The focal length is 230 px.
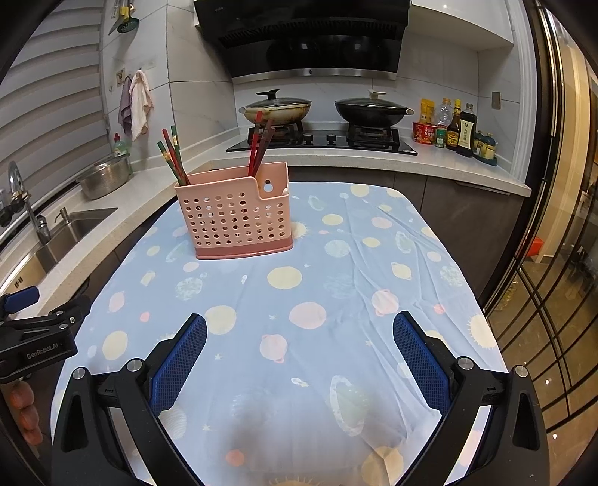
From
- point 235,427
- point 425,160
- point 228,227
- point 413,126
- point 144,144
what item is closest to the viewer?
point 235,427

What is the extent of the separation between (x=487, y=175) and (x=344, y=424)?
3.010 feet

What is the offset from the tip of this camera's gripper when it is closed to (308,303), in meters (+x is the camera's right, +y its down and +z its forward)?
(0.010, 0.036, 0.187)

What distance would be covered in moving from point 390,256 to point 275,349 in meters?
0.254

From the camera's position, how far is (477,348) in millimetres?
227

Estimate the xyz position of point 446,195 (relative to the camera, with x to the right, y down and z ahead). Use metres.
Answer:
(0.534, -0.202, 0.707)

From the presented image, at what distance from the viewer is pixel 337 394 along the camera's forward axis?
0.211 meters

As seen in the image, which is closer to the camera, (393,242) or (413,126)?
(393,242)

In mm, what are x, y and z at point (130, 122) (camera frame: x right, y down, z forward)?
(-719, -548, 670)

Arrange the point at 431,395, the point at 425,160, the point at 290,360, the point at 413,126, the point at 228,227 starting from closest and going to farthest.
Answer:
the point at 431,395 → the point at 290,360 → the point at 228,227 → the point at 425,160 → the point at 413,126

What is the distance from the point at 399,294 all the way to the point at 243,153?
748 mm

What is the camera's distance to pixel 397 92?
0.955m

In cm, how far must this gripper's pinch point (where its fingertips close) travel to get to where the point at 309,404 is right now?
14.5

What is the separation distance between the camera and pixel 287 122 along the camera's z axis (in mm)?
896

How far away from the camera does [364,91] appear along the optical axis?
0.990m

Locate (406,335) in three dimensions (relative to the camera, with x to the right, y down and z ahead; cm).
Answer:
(4.9, 3.9, 9.4)

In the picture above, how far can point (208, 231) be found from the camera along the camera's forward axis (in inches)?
14.63

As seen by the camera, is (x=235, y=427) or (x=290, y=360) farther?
(x=290, y=360)

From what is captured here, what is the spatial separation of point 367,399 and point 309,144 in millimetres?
841

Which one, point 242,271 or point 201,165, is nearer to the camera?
point 242,271

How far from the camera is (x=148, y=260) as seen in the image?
39.8cm

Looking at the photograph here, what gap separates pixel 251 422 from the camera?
0.615 feet

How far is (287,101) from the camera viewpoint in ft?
2.815

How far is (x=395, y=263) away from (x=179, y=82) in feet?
3.282

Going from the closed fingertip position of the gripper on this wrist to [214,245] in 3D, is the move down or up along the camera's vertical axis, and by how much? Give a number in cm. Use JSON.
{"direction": "up", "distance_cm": 4.7}

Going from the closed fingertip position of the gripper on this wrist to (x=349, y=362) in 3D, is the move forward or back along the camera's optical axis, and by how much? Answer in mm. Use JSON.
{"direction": "forward", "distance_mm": 113}

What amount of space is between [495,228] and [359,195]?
703 mm
